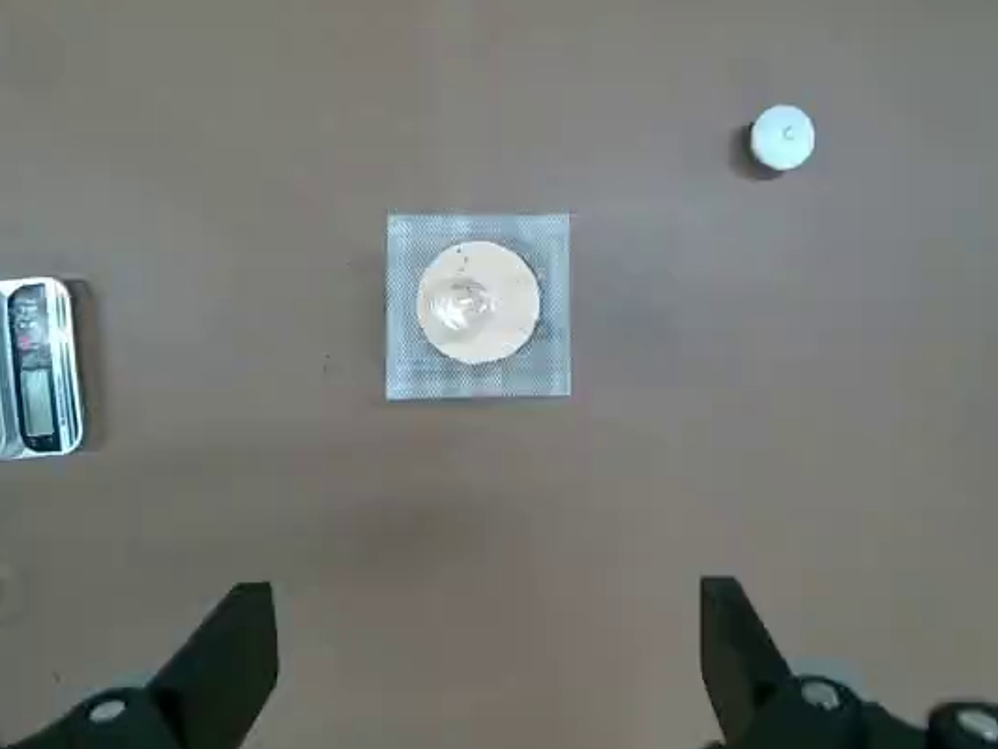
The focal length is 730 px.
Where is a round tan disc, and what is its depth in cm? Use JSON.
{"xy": [480, 291], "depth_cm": 49.1}
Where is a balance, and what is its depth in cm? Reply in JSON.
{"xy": [4, 364], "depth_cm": 59.0}
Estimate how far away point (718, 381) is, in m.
0.622
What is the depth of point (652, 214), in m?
0.620
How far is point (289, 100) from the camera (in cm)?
61.8
